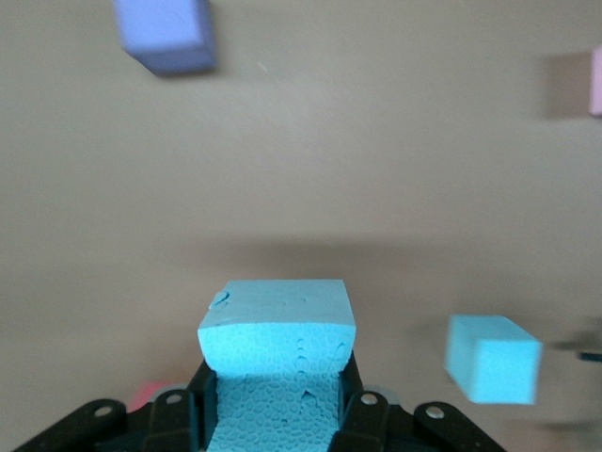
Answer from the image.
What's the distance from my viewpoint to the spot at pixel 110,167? 34.3 cm
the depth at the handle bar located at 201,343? This photo doesn't show any handle bar.
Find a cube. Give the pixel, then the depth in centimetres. 492,356, 32.8 cm
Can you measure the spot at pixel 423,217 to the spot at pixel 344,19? 19.9 cm
